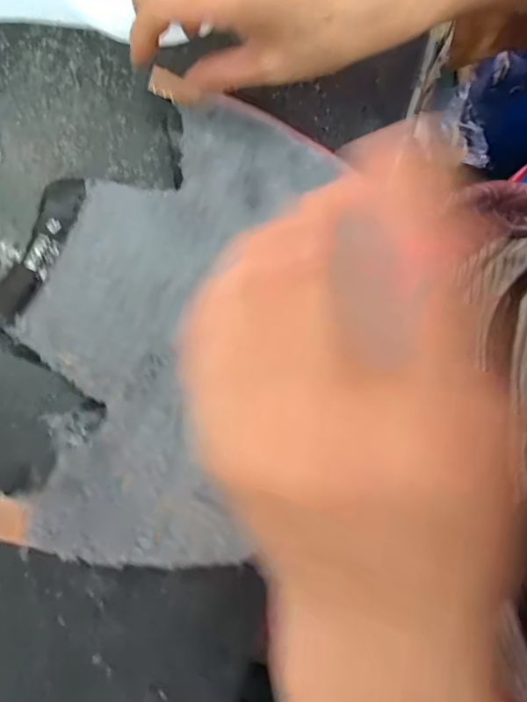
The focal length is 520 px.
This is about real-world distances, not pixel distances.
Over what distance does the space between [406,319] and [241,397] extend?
42 mm

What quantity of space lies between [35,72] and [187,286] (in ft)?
0.55

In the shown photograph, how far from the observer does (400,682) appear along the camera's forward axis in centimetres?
14.9

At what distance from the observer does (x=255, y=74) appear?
0.22 m

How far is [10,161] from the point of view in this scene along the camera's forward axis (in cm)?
26.1

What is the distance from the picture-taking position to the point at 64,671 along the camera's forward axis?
245 millimetres

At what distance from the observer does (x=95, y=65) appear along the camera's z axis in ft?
0.89

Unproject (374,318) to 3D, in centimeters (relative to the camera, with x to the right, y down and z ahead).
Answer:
(2.2, -0.9, 11.3)

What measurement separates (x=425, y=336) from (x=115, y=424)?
0.551ft

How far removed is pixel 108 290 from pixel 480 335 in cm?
22.7

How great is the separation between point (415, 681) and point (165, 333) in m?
0.15

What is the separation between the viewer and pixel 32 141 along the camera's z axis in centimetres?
26.4

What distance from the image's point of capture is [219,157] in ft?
0.87

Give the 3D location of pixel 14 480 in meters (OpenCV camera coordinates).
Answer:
(-0.113, 0.052, 0.242)

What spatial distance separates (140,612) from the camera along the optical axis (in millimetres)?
254

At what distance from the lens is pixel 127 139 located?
0.894 ft

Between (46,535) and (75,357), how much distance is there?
70 millimetres

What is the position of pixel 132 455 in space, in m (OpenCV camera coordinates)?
(-0.060, 0.040, 0.242)
